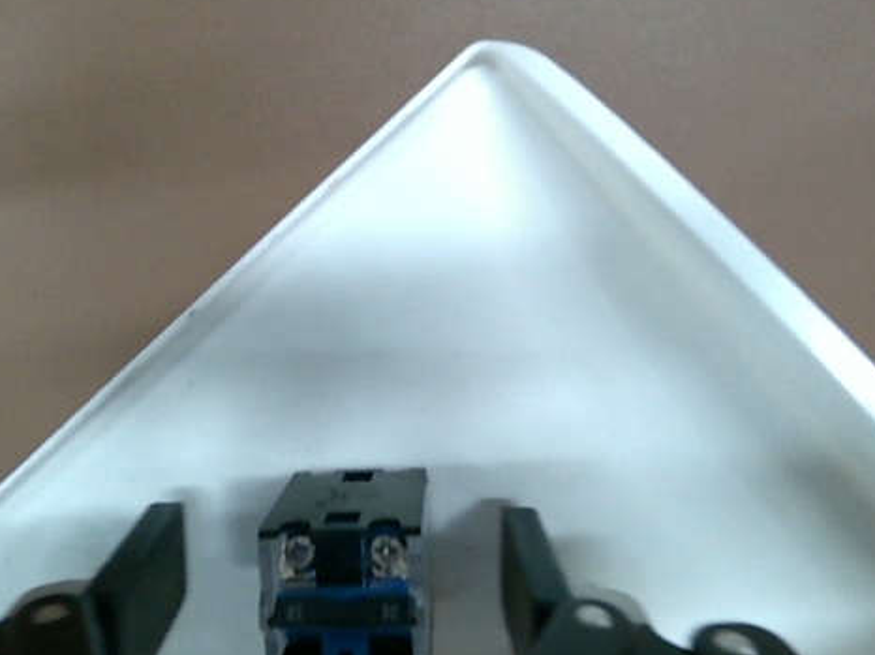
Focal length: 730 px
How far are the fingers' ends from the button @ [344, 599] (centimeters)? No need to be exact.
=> 4
